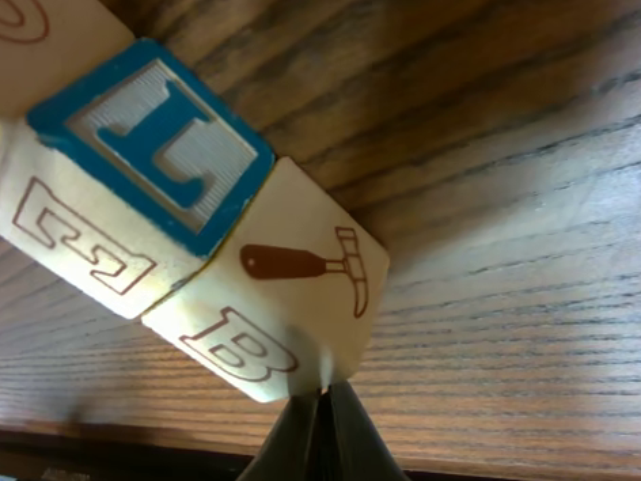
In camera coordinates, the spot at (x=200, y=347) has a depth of 79mm.
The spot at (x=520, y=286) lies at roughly 89mm from the camera.
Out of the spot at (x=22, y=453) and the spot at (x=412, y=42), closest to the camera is the spot at (x=412, y=42).
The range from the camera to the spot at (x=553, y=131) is 67mm.
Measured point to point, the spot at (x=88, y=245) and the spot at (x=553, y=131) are 73mm apart.
